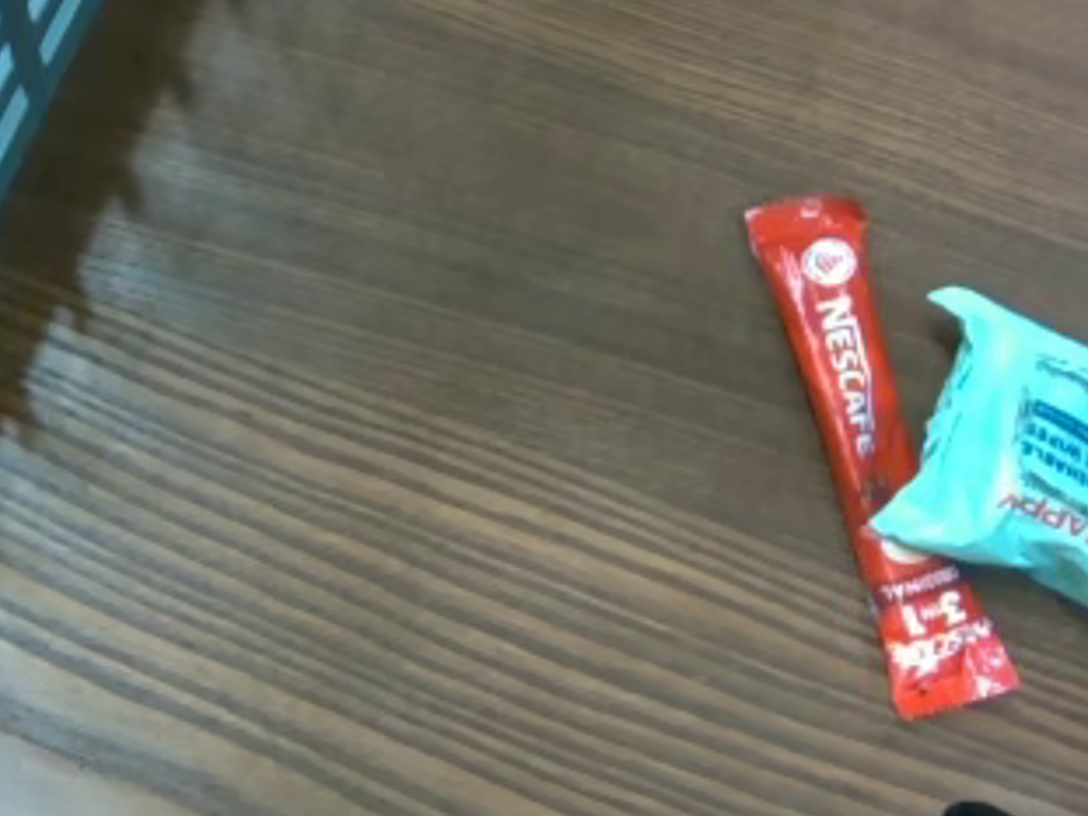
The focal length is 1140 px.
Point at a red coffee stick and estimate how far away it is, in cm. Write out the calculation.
Pixel: (809, 232)
Edges: (802, 197), (960, 706)
Size in pixels = √((960 - 802)² + (706 - 197)²) = 533 px
True size ≈ 15.4 cm
Depth = focal length × true size / size in pixels = 1140 × 15.4 / 533 = 32.9 cm
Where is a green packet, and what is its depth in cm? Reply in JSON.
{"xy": [1079, 460], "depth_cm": 30.7}
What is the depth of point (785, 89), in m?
0.350
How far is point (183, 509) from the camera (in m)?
0.321
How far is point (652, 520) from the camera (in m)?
0.329
